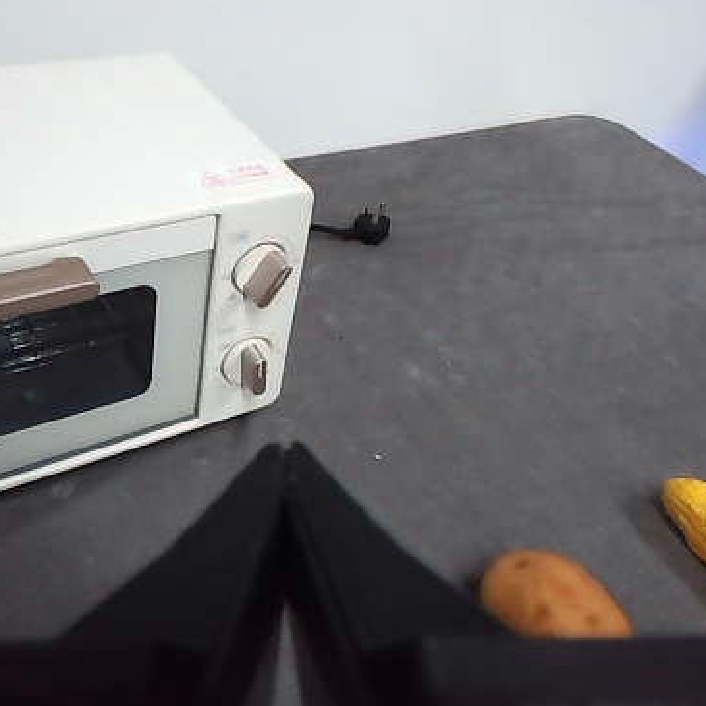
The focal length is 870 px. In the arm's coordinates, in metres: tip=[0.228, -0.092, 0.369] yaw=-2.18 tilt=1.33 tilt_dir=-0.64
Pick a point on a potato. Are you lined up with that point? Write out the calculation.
Potato: at (556, 598)
Where the gripper would land if lowered vertically: below the image
Error right in the image ~ 0.187 m
Error up in the image ~ 0.220 m
Image right, in the arm's axes = (cos(yaw), sin(yaw)) = (cos(-2.18), sin(-2.18)) = (-0.572, -0.820)
Image up, in the arm's axes = (-sin(yaw), cos(yaw)) = (0.820, -0.572)
Move = error right * image right + error up * image up = 0.187 * (-0.572, -0.820) + 0.220 * (0.820, -0.572) = (0.073, -0.279) m
Goal = tip + move = (0.228, -0.092) + (0.073, -0.279) = (0.301, -0.371) m
Distance to move = sqrt(0.073**2 + (-0.279)**2) = 0.288 m
Lined up (within 0.02 m)? 0.288 >= 0.02, so no
